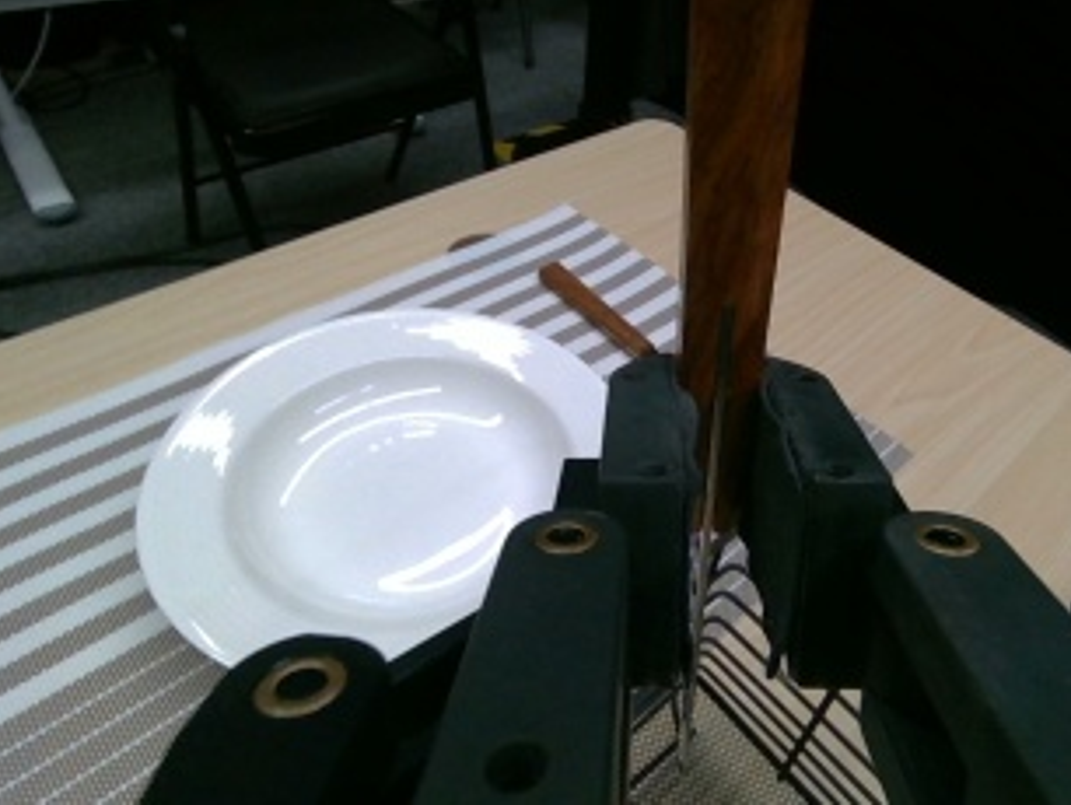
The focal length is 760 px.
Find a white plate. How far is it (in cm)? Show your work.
Location: (348, 470)
Edges: (214, 655), (480, 316)
Size in pixels = √((480 − 214)² + (655 − 316)²) = 431 px
Physical size ≈ 19.9 cm
Distance = focal length × physical size / size in pixels = 760 × 19.9 / 431 = 35.1 cm
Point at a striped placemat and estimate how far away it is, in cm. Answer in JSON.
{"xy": [61, 680], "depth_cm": 28.8}
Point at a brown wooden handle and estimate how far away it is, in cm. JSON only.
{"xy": [582, 299], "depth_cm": 46.5}
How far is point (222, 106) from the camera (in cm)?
102.8
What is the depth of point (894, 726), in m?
0.073
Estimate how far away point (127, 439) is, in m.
0.369
